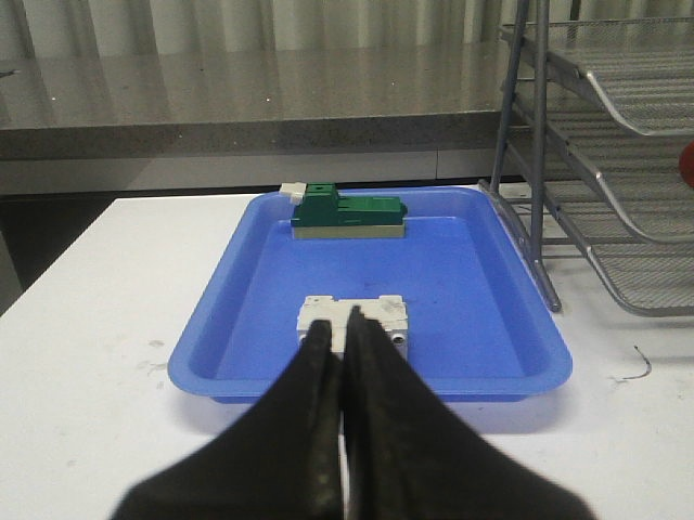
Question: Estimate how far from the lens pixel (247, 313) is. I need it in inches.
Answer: 17.5

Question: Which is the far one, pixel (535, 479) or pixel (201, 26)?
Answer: pixel (201, 26)

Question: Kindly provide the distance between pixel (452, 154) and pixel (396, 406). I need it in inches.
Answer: 24.4

